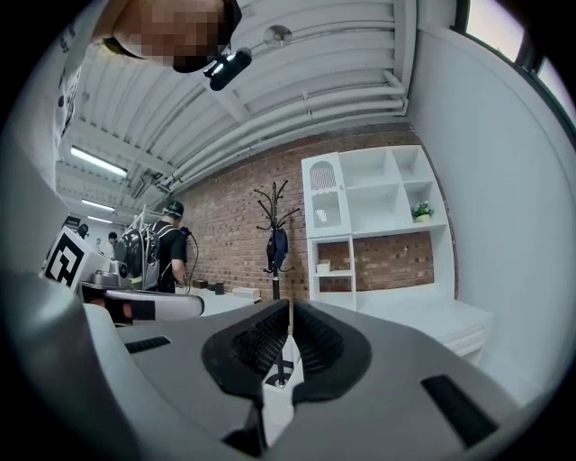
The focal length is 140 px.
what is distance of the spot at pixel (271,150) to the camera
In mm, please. 1670
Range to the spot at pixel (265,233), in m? 1.469
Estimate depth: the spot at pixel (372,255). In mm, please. 1049
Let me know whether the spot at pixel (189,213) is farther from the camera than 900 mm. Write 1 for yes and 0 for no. 1
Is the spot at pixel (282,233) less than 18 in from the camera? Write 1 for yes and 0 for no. 0
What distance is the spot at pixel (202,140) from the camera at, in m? 1.753
